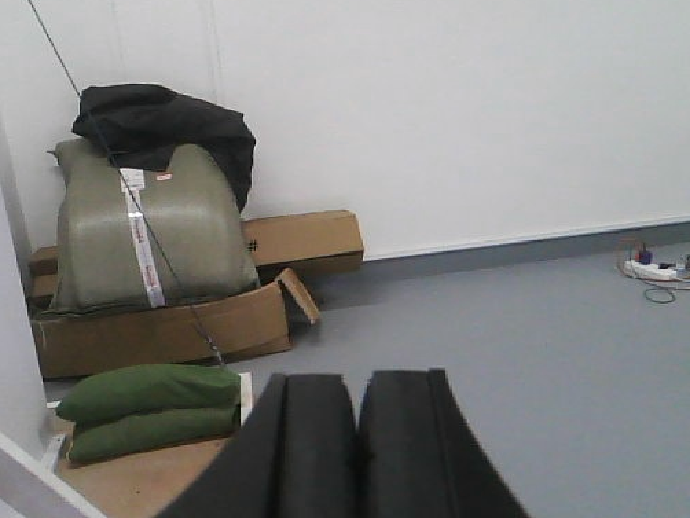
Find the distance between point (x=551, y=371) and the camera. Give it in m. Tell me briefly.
The z-distance from the camera to point (x=551, y=371) is 2.05 m.

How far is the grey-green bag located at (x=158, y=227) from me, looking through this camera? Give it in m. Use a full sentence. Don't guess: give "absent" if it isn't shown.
Seen from the camera, the grey-green bag located at (x=158, y=227) lies at a depth of 2.14 m.

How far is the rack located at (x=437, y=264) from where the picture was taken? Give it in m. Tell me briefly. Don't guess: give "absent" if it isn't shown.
absent

